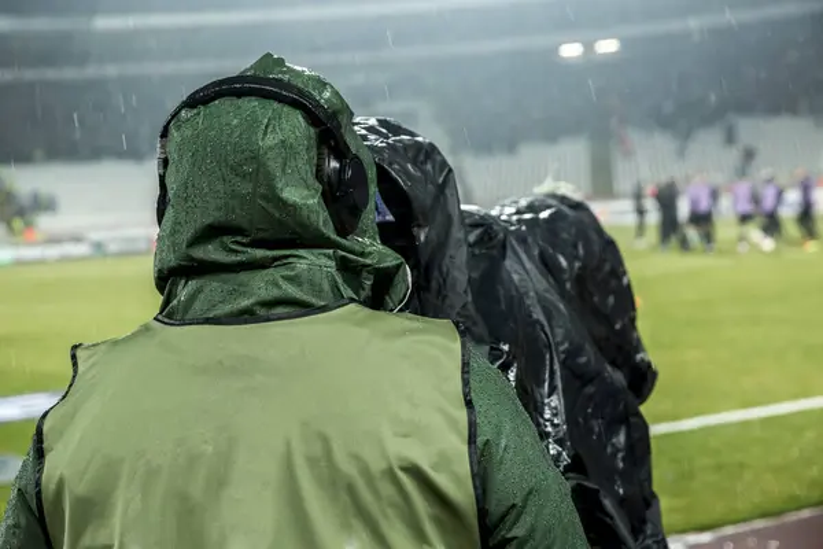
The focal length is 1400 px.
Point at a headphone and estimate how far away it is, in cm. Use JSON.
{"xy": [329, 147], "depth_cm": 147.4}
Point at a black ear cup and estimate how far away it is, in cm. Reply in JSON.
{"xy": [347, 194], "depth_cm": 150.3}
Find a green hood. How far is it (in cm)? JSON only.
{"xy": [262, 213], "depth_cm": 139.6}
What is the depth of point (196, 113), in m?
1.43
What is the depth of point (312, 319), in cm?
136.1
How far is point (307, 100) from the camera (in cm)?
142.8
